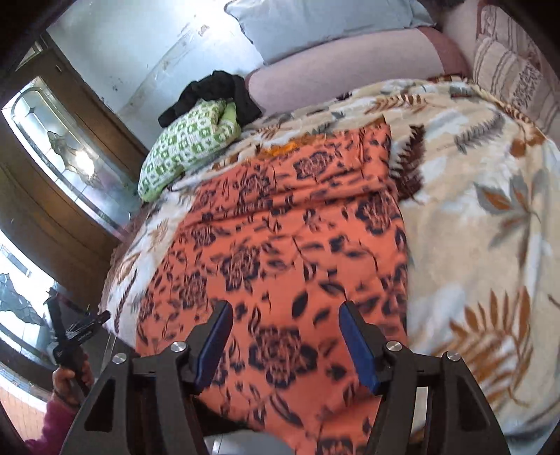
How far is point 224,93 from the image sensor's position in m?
0.631

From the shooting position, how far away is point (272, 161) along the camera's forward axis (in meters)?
0.429

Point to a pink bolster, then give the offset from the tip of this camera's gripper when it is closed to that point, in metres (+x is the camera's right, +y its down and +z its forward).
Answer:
[343,69], offset (0.169, -0.545, 0.317)

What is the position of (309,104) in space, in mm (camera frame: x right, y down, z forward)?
(78, -436, 553)

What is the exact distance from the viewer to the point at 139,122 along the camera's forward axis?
1.020 m

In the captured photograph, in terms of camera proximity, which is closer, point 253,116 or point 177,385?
point 177,385

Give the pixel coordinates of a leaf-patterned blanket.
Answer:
(483,216)

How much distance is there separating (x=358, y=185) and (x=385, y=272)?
0.132 meters

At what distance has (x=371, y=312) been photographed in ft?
0.613

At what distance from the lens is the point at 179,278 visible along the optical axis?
0.375 metres

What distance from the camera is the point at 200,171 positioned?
2.237 ft

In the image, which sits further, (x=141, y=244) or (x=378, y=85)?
(x=141, y=244)

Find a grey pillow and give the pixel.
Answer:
(314, 25)

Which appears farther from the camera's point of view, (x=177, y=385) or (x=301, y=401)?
(x=301, y=401)

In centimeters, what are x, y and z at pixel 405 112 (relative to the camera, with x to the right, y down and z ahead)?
(25.8, -28.5, 33.9)

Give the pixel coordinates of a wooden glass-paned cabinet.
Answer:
(59, 154)

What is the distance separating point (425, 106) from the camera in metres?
0.318

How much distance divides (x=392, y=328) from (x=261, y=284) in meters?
0.169

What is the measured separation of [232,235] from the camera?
366mm

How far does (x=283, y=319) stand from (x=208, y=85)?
83.2cm

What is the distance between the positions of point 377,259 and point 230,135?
23.89 inches
